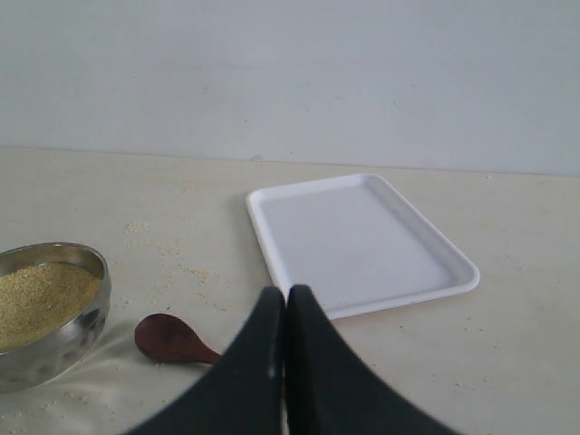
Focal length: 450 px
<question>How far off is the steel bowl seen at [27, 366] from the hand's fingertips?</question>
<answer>~27.2 cm</answer>
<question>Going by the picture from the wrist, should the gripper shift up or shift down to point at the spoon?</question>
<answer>down</answer>
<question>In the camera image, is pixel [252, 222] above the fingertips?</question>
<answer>yes</answer>
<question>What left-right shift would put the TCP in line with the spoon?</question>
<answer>left: 9.9 cm</answer>
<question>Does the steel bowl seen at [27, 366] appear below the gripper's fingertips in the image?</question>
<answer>yes</answer>
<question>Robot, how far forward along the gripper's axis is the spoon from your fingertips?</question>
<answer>~21.0 cm</answer>
